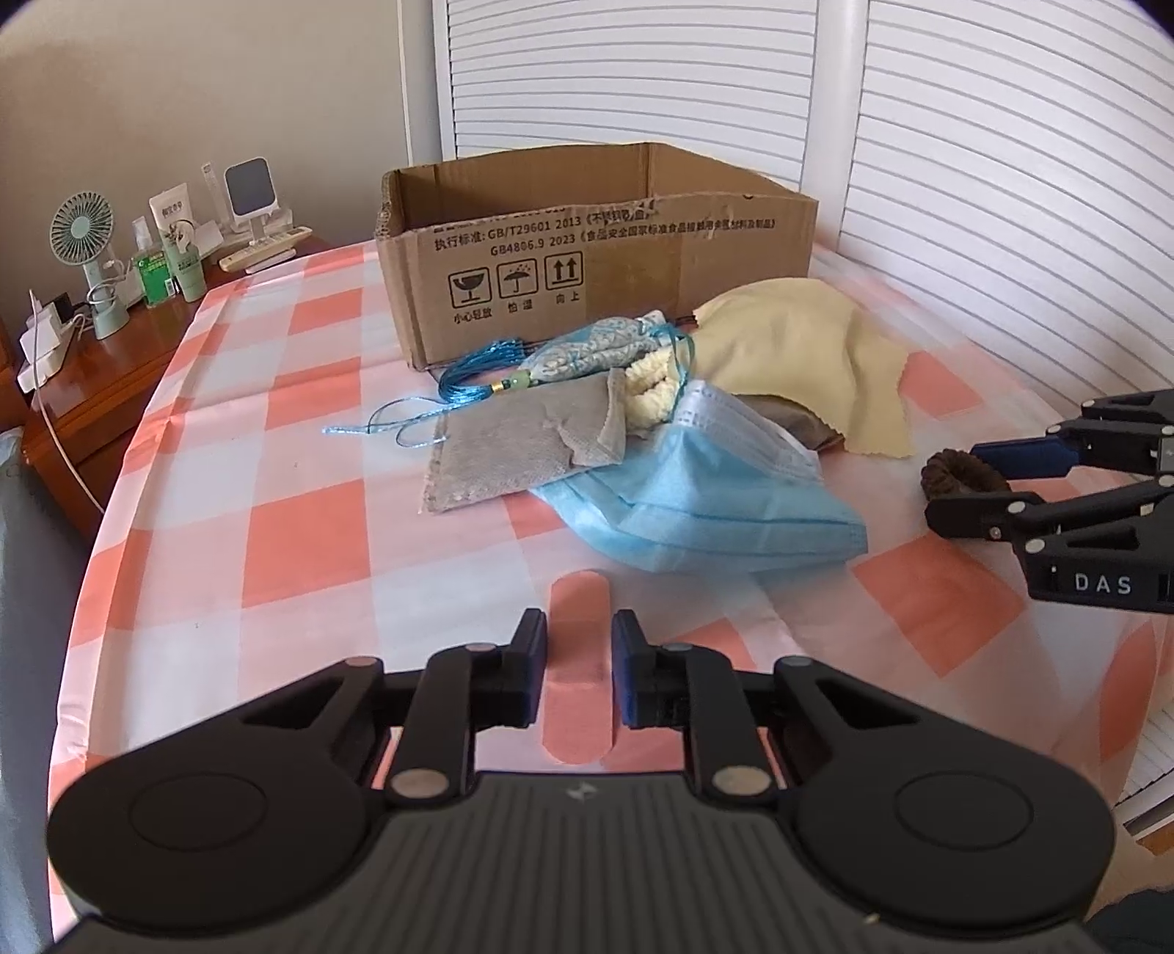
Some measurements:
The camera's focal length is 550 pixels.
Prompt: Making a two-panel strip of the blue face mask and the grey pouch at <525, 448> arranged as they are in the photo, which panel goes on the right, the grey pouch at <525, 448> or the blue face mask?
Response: the blue face mask

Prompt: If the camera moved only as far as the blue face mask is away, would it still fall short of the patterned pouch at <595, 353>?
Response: yes

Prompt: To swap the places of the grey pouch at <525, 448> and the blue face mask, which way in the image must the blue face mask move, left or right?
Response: left

